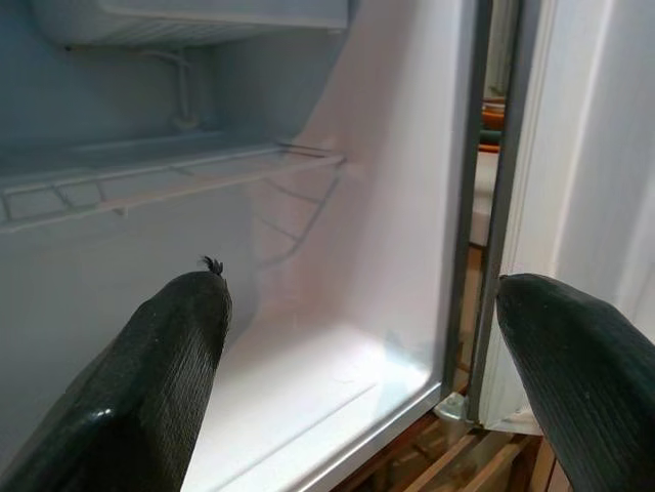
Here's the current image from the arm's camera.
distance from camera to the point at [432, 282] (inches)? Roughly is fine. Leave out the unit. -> 13
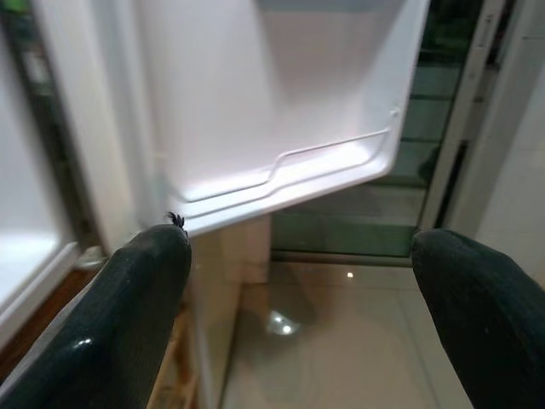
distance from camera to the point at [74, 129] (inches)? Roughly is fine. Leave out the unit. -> 15
